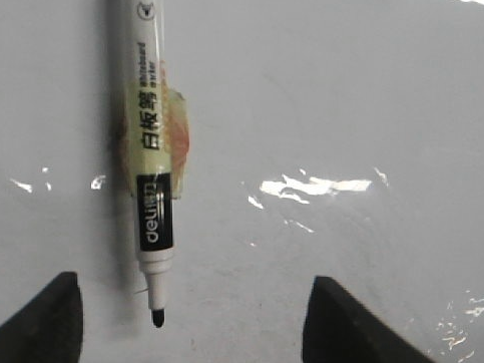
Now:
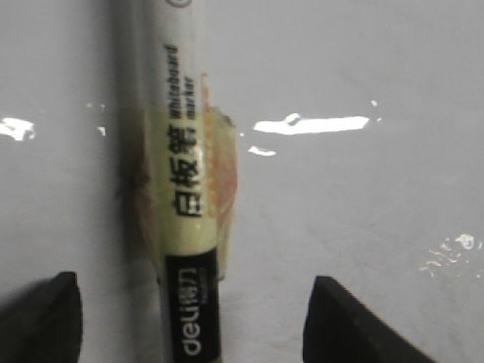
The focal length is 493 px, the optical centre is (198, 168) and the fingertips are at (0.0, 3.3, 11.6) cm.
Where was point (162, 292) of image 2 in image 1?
[134, 202]
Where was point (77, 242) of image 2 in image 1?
[80, 177]
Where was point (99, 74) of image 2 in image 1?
[99, 68]
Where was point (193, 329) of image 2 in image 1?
[153, 224]
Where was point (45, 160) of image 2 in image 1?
[61, 121]
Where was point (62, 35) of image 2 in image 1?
[76, 42]
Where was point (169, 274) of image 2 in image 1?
[138, 187]
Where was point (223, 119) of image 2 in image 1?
[177, 95]
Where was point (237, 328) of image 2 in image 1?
[193, 255]
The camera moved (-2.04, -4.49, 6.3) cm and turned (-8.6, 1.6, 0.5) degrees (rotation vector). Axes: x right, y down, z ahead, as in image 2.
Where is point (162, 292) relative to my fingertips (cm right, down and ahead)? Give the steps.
Match in image 1: (134, 202)
Lens distortion: small
Corrected for the turn = (134, 202) rotated by (8.6, -1.6, -0.5) degrees = (120, 128)
Disparity in y = 128 - 292 = -164 px
Pixels from centre = 128 - 168 = -40 px
Depth = (focal length * move down - pixels from centre * move ahead) / disparity = (493 * (-4.49) - (-40) * 6.3) / (-164) = (-2213.57 - (-252)) / (-164) = -1961.57 / (-164) = 12.0 cm
Right of the camera = (x - centre x) * depth / focal length = (162 - 198) * 12.0 / 493 = -0.9 cm
Down from the camera = (y - centre y) * depth / focal length = (292 - 168) * 12.0 / 493 = 3.0 cm
From the fingertips = (right, down, depth) - fingertips = (-0.9, 3.0, 12.0) - (0.0, 3.3, 11.6) = (-0.9, -0.3, 0.4) cm
Between the fingers? yes
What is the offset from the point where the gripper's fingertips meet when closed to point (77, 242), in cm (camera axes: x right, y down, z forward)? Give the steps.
Match in image 1: (80, 177)
Lens distortion: small
Corrected for the turn = (80, 177) rotated by (8.6, -1.6, -0.5) degrees = (64, 104)
Disparity in y = 104 - 242 = -138 px
Pixels from centre = 104 - 168 = -64 px
Depth = (focal length * move down - pixels from centre * move ahead) / disparity = (493 * (-4.49) - (-64) * 6.3) / (-138) = (-2213.57 - (-403.2)) / (-138) = -1810.37 / (-138) = 13.1 cm
Right of the camera = (x - centre x) * depth / focal length = (77 - 198) * 13.1 / 493 = -3.2 cm
Down from the camera = (y - centre y) * depth / focal length = (242 - 168) * 13.1 / 493 = 2.0 cm
From the fingertips = (right, down, depth) - fingertips = (-3.2, 2.0, 13.1) - (0.0, 3.3, 11.6) = (-3.2, -1.3, 1.5) cm
Between the fingers? no
